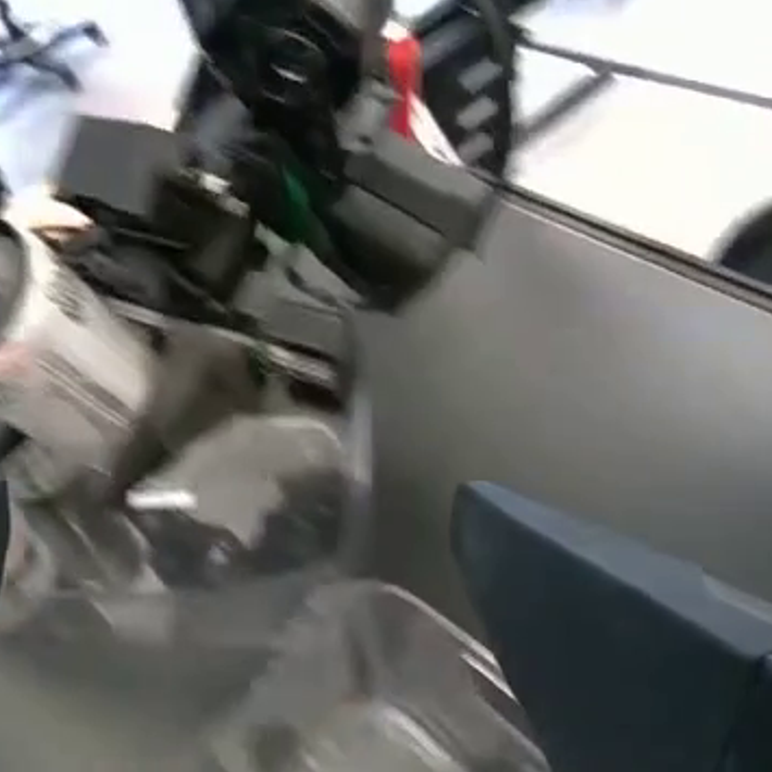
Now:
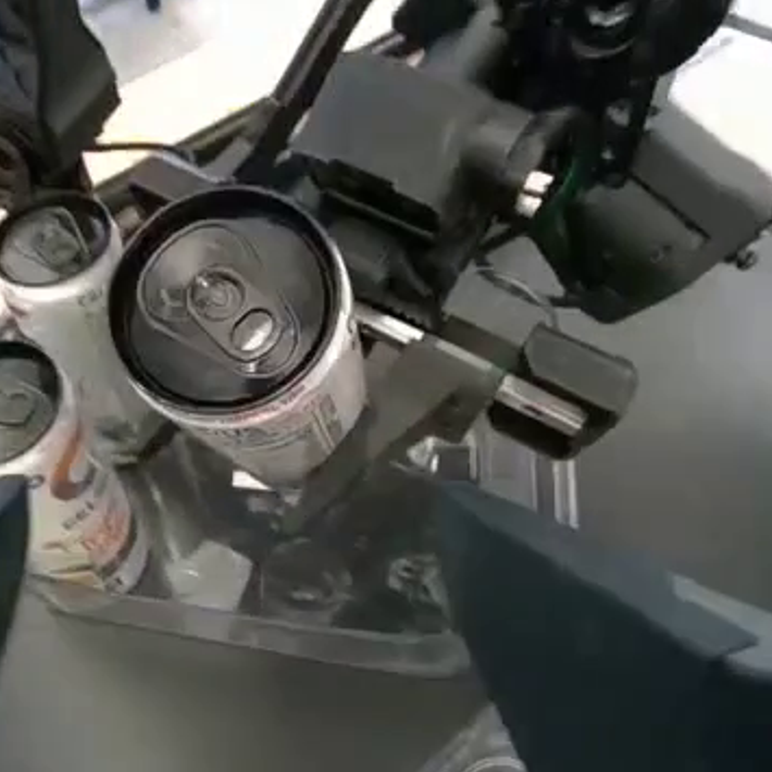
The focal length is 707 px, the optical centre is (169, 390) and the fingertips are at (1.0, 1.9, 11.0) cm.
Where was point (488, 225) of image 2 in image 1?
[255, 239]
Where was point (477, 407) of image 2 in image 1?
[254, 377]
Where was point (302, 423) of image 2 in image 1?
[38, 377]
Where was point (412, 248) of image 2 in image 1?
[173, 259]
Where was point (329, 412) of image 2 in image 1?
[73, 373]
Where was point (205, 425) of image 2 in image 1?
out of view
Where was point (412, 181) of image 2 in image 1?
[123, 197]
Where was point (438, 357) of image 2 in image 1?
[200, 336]
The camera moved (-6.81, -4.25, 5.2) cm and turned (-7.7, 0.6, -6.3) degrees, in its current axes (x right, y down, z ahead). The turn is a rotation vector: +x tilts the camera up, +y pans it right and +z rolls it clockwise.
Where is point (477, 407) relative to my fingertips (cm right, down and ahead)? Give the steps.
Match in image 1: (254, 377)
Lens distortion: small
Corrected for the turn = (254, 377) rotated by (7.7, -0.6, 6.3) degrees = (254, 291)
Parallax in x = 254 - 477 = -223 px
Pixels from centre = 254 - 169 = 85 px
Depth = (focal length * move right - pixels from centre * move ahead) / parallax = (707 * (-6.81) - 85 * 5.2) / (-223) = (-4814.67 - 442) / (-223) = -5256.67 / (-223) = 23.6 cm
Right of the camera = (x - centre x) * depth / focal length = (477 - 169) * 23.6 / 707 = 10.3 cm
Down from the camera = (y - centre y) * depth / focal length = (407 - 390) * 23.6 / 707 = 0.6 cm
From the fingertips = (right, down, depth) - fingertips = (10.3, 0.6, 23.6) - (1.0, 1.9, 11.0) = (9.3, -1.3, 12.6) cm
If I closed now, would that point be between the fingertips? no
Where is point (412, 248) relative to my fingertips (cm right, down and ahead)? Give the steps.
Match in image 1: (173, 259)
Lens distortion: small
Corrected for the turn = (173, 259) rotated by (7.7, -0.6, 6.3) degrees = (186, 159)
Parallax in x = 186 - 412 = -226 px
Pixels from centre = 186 - 169 = 17 px
Depth = (focal length * move right - pixels from centre * move ahead) / parallax = (707 * (-6.81) - 17 * 5.2) / (-226) = (-4814.67 - 88.4) / (-226) = -4903.07 / (-226) = 21.7 cm
Right of the camera = (x - centre x) * depth / focal length = (412 - 169) * 21.7 / 707 = 7.5 cm
Down from the camera = (y - centre y) * depth / focal length = (248 - 390) * 21.7 / 707 = -4.4 cm
From the fingertips = (right, down, depth) - fingertips = (7.5, -4.4, 21.7) - (1.0, 1.9, 11.0) = (6.5, -6.3, 10.7) cm
If I closed now, would that point be between the fingertips? no
